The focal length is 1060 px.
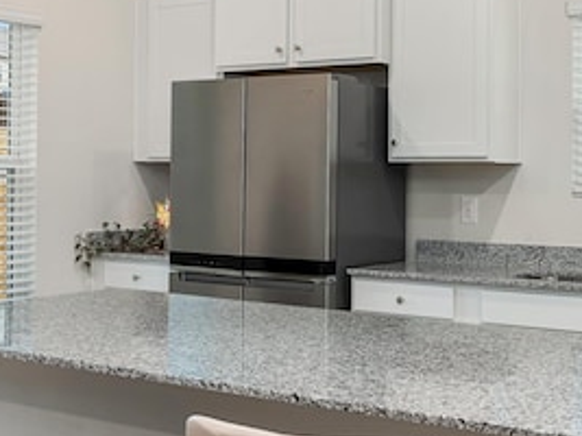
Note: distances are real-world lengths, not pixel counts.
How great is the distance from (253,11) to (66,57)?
1.01 meters

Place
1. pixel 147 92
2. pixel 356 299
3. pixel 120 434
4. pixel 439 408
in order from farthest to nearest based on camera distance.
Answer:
pixel 147 92 > pixel 356 299 > pixel 120 434 > pixel 439 408

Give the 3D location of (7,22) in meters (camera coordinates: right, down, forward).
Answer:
(-1.35, -0.93, 5.08)

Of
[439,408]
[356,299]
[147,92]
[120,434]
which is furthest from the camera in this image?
[147,92]

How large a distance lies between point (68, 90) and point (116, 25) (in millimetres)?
491

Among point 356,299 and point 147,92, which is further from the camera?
point 147,92

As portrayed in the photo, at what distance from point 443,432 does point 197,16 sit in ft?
12.0

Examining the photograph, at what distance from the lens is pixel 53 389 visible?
2836 mm

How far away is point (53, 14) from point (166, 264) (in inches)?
53.8

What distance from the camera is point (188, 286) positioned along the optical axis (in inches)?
192

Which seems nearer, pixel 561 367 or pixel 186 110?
pixel 561 367

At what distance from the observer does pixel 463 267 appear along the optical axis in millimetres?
4795

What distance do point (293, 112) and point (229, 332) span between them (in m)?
1.95

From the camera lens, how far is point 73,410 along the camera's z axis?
2.78 m

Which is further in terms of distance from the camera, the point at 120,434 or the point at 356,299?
the point at 356,299

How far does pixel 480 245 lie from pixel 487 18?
1.04m

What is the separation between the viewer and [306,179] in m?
4.48

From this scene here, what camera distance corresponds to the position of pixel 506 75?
4.57 m

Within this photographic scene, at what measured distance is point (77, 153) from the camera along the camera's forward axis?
5.41 m

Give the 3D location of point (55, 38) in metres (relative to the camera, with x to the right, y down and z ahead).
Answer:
(-1.16, -0.89, 5.28)

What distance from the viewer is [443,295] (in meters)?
4.28

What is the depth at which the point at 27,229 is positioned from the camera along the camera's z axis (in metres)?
5.21

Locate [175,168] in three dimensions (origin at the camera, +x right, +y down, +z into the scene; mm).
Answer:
(-532, -228, 4922)
